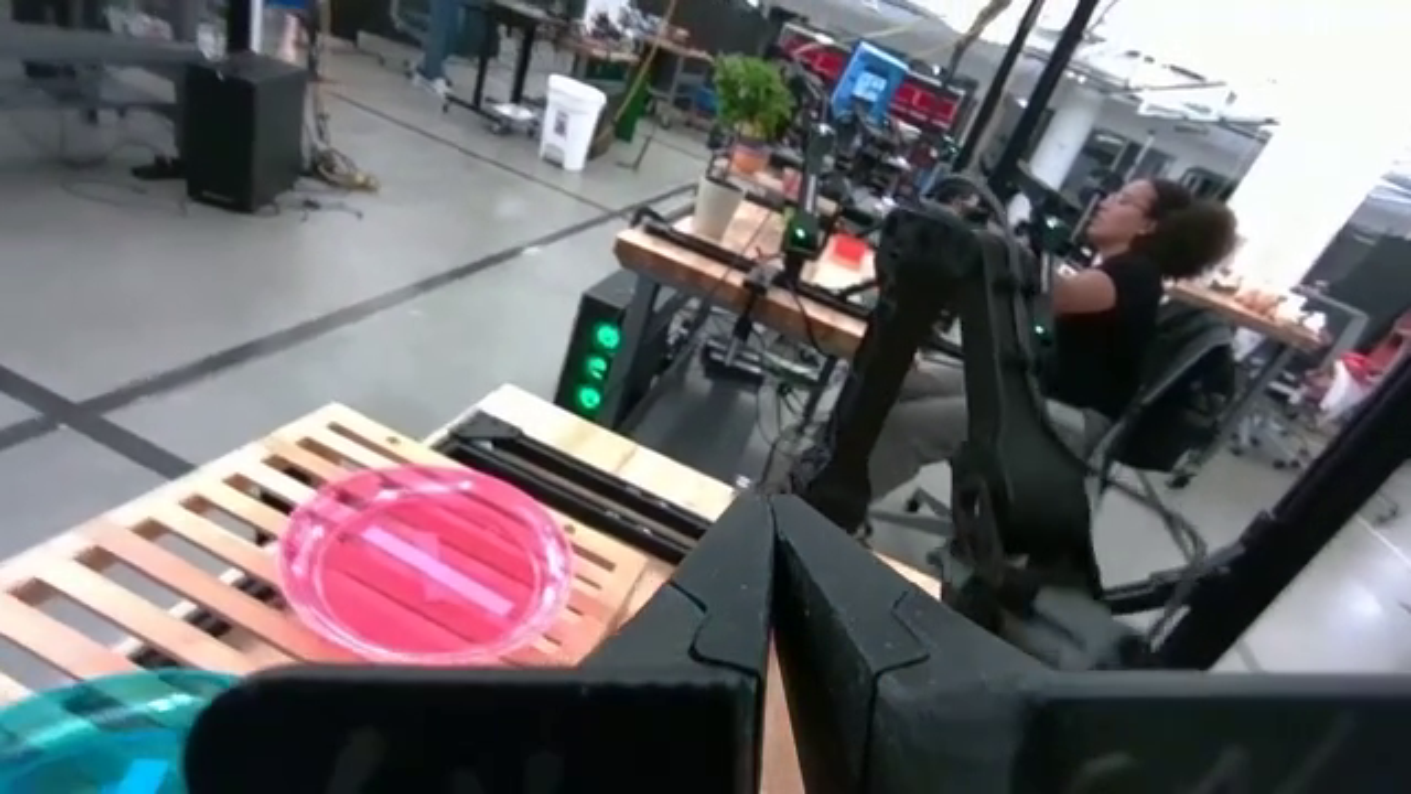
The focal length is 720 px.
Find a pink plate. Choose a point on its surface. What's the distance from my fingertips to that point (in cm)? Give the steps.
Where the fingertips would meet: pixel (775, 527), depth ≈ 11.0 cm
Pink plate: pixel (424, 550), depth ≈ 41.3 cm
Ahead = object depth - fingertip depth = 41.3 - 11.0 = 30.3 cm
Right of the fingertips ≈ -17.6 cm
Down from the fingertips ≈ 6.7 cm
Straight-line distance = √(ahead² + right² + down²) = √(30.3² + (-17.6)² + 6.7²) = 35.7 cm
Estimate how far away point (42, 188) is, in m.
2.744
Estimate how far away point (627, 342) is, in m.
2.166
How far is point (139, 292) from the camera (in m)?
2.363
